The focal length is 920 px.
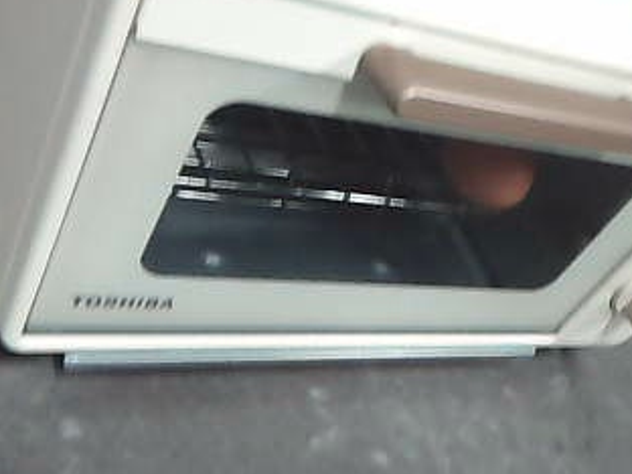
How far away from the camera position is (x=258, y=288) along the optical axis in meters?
0.39

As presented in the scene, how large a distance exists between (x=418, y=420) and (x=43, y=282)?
21.2 cm

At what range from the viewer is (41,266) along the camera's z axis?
331 millimetres

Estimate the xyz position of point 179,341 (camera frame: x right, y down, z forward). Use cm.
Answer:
(-5.8, 4.4, 38.9)

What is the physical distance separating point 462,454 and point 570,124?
8.05 inches

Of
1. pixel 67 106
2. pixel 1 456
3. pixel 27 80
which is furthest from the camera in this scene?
pixel 1 456

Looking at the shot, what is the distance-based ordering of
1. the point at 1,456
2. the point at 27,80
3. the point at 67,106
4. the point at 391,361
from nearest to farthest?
the point at 67,106, the point at 27,80, the point at 1,456, the point at 391,361

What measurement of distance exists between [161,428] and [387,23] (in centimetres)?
19.9

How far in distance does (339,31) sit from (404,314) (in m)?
0.18

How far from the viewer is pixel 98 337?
0.37 metres

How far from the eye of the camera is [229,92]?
11.71 inches

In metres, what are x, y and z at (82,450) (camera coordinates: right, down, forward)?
(-0.094, 0.086, 0.369)

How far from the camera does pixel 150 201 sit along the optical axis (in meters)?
0.33

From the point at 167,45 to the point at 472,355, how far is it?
0.30 m

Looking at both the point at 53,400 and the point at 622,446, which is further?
the point at 622,446

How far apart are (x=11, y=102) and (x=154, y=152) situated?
0.225 feet

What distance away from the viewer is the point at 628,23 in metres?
0.38

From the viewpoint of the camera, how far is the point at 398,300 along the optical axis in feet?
1.41

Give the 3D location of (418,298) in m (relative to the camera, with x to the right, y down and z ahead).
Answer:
(0.049, 0.029, 0.436)

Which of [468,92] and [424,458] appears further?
[424,458]

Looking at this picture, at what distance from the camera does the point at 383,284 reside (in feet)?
1.38

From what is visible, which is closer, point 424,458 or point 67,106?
point 67,106

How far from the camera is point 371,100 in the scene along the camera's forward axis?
31.7 centimetres
